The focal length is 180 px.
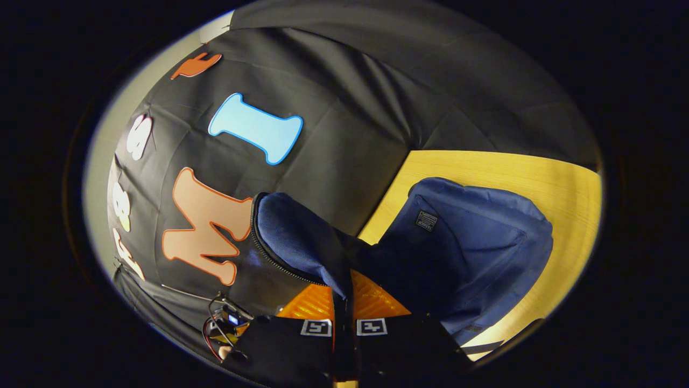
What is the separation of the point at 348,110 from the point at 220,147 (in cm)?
38.2

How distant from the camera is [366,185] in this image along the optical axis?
53.0cm

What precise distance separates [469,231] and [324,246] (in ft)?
0.695

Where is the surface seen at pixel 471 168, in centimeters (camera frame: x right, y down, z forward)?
(29.2, -7.9, 30.6)

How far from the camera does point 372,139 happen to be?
0.491 m

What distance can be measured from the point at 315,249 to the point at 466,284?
0.718ft

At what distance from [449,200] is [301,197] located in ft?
1.200

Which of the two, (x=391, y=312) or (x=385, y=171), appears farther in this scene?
(x=385, y=171)

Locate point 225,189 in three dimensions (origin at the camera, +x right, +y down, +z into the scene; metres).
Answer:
(-0.316, -0.027, 0.377)

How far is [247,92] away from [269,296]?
78.5 centimetres

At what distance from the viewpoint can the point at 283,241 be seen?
0.360 ft

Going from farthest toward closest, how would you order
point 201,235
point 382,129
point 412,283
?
point 382,129 → point 201,235 → point 412,283

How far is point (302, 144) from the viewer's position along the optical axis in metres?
0.429

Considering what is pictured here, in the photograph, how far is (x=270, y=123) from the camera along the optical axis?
0.387 m

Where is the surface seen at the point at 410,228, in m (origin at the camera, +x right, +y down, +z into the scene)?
(0.114, 0.056, 0.269)

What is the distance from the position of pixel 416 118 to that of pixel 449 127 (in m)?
0.135

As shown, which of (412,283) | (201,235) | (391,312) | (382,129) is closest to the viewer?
(391,312)

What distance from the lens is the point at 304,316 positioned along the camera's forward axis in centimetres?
7.1

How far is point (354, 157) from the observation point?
1.600 feet

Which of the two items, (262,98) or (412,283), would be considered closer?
(412,283)

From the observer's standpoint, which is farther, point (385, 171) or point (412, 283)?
point (385, 171)

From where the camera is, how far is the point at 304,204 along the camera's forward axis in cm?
47.2

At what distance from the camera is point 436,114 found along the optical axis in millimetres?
469
